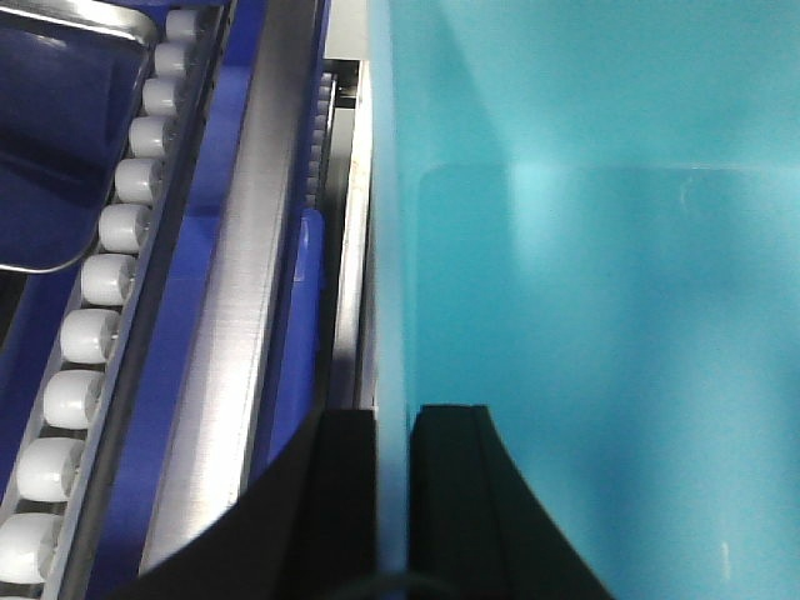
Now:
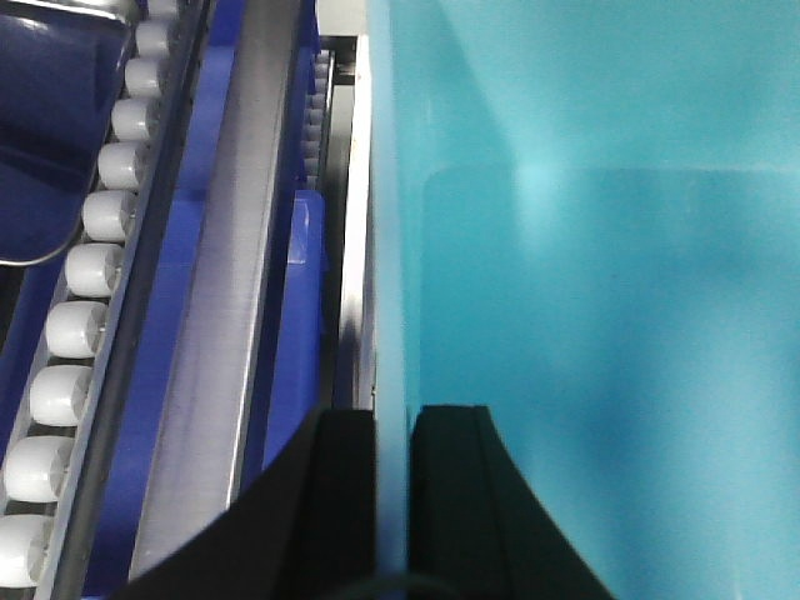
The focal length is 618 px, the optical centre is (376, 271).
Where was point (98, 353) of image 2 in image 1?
[110, 359]
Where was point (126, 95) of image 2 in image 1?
[144, 113]
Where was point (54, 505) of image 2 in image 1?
[64, 505]
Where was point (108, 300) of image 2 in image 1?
[120, 308]
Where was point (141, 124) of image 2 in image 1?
[158, 141]
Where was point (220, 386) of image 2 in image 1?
[230, 392]
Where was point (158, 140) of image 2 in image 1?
[172, 157]
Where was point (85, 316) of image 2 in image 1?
[99, 324]
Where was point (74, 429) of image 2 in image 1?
[84, 432]
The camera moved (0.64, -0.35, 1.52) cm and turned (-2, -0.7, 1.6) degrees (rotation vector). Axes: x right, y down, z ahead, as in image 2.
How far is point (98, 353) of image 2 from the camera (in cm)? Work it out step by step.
Same point in image 1: (110, 359)
Lens distortion: small
With the camera's turn undone = (110, 359) rotated by (2, 0.7, -1.6) degrees = (122, 344)
Disparity in x = 122 - 98 = 24 px
Pixels from centre = 122 - 376 = -254 px
Depth = (focal length * move right - pixels from centre * move ahead) / disparity = (618 * 0.64 - (-254) * 1.52) / 24 = (395.52 - (-386.08)) / 24 = 781.6 / 24 = 32.6 cm
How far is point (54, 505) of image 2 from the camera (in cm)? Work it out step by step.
Same point in image 1: (64, 505)
Lens distortion: small
With the camera's turn undone = (64, 505) rotated by (2, 0.7, -1.6) degrees = (83, 488)
Disparity in x = 83 - 54 = 29 px
Pixels from centre = 83 - 376 = -293 px
Depth = (focal length * move right - pixels from centre * move ahead) / disparity = (618 * 0.64 - (-293) * 1.52) / 29 = (395.52 - (-445.36)) / 29 = 840.88 / 29 = 29.0 cm
